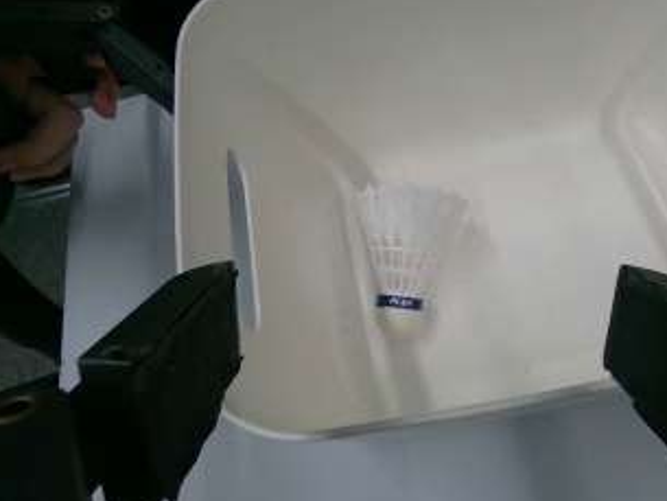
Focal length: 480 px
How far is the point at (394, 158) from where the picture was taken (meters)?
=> 0.304 m
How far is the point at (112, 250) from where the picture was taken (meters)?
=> 0.334 m
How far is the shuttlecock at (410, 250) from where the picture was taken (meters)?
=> 0.251 m
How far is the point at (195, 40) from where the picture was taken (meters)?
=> 0.191 m
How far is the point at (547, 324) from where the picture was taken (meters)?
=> 0.253 m
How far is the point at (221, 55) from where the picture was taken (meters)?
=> 0.207 m
